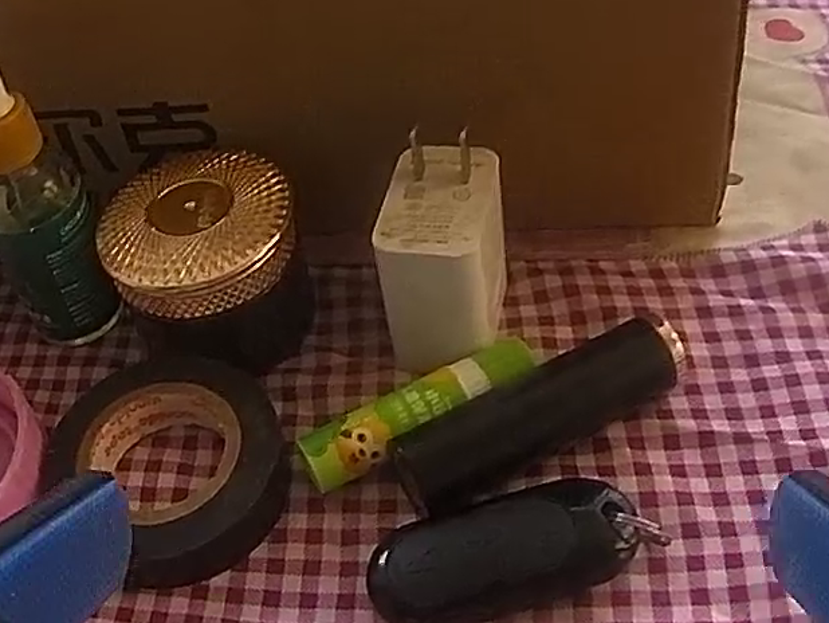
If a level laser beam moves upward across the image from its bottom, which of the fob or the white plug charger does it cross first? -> the fob
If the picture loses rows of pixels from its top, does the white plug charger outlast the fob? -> no
